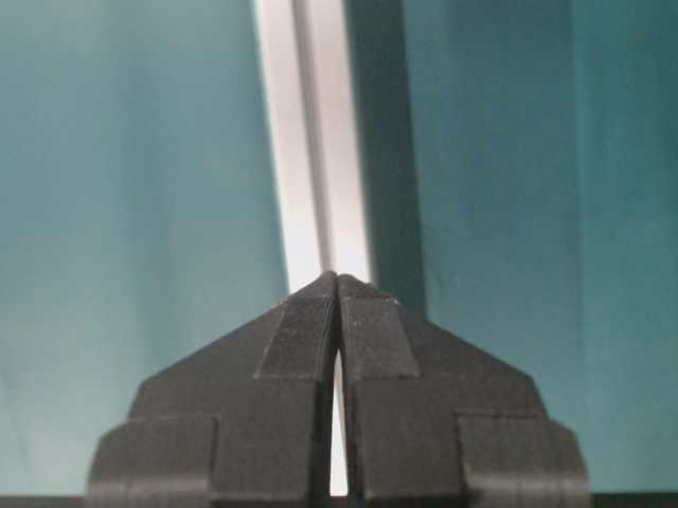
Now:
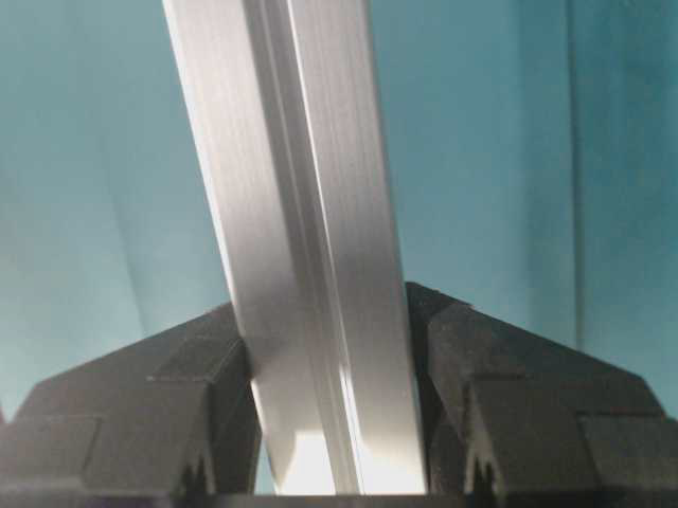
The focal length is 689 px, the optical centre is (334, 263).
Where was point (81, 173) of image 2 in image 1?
out of view
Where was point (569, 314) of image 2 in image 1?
out of view
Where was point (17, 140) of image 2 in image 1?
out of view
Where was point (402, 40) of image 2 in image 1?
out of view
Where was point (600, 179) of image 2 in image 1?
out of view
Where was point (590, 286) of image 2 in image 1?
out of view
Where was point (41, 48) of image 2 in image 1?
out of view
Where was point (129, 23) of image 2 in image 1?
out of view
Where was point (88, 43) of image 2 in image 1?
out of view
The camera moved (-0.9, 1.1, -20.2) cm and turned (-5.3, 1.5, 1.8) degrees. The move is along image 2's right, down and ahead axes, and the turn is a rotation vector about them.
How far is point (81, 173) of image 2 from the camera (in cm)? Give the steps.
Same point in image 1: out of view, so can't triangulate
Depth ≈ 46.5 cm
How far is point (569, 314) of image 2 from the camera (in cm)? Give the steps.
Same point in image 1: out of view, so can't triangulate
Depth ≈ 51.1 cm
